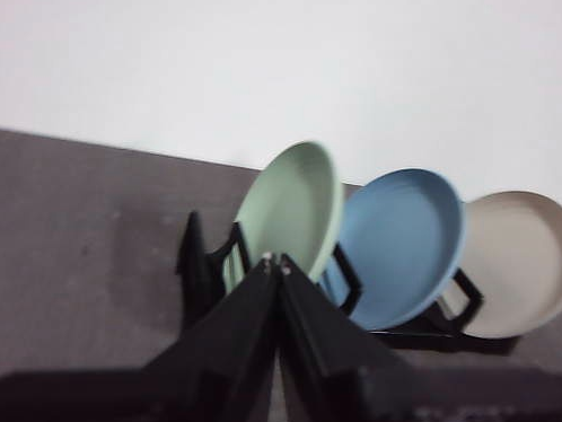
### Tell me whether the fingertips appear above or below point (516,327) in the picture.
Above

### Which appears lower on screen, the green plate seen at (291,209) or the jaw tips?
The jaw tips

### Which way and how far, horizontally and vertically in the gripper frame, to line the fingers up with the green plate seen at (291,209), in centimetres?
Right by 1.7 centimeters and down by 15.8 centimeters

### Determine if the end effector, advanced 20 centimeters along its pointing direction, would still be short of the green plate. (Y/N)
Y

